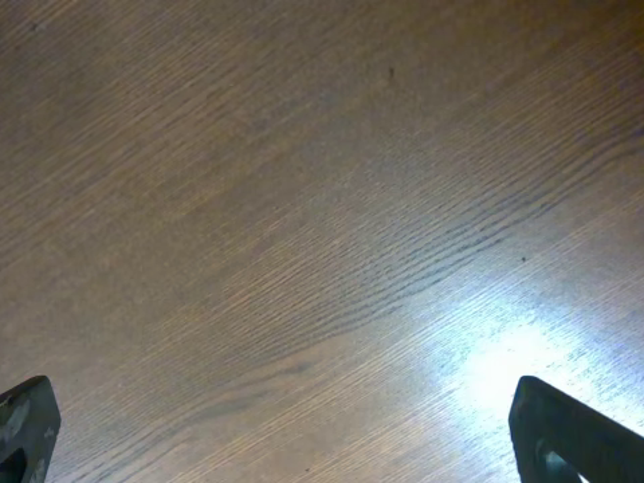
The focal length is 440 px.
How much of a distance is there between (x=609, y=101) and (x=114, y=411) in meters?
0.393

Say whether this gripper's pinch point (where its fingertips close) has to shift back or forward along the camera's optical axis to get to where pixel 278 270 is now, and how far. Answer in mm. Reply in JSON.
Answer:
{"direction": "forward", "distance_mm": 195}

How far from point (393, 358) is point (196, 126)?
205 mm

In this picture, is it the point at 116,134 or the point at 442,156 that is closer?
the point at 116,134

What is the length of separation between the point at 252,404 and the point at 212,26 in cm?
25.0

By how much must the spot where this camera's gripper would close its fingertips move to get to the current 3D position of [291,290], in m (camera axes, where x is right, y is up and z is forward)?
(-0.013, 0.002, 0.198)

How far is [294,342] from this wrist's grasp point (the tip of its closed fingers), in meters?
0.207

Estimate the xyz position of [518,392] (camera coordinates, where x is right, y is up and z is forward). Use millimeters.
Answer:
(42, -32, 96)

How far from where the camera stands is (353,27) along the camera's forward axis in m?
0.271

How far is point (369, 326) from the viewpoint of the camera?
303 millimetres

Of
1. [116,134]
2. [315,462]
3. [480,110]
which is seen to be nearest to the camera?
[116,134]

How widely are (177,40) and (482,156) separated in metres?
0.207

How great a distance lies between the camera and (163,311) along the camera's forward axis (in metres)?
0.284

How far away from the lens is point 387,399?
1.029 feet

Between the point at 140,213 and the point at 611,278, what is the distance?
32.6cm

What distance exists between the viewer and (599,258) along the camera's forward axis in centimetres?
31.6

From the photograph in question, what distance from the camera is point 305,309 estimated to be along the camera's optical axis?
29.6 cm

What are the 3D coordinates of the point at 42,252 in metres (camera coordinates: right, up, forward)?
(-0.182, -0.007, 0.268)

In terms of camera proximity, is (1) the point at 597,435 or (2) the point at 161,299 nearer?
(1) the point at 597,435

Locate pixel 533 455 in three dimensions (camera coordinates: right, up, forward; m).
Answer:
(0.042, -0.042, 0.089)

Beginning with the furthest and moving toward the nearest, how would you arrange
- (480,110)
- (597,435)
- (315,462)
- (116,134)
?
1. (315,462)
2. (480,110)
3. (116,134)
4. (597,435)

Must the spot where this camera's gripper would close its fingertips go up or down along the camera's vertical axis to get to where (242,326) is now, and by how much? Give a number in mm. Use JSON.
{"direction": "down", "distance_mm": 23}

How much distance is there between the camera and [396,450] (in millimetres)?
321

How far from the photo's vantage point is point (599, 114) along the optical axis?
0.981 ft

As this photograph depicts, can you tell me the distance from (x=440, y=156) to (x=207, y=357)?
8.11 inches

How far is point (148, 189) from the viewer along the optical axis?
271mm

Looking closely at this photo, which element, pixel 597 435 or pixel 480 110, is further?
pixel 480 110
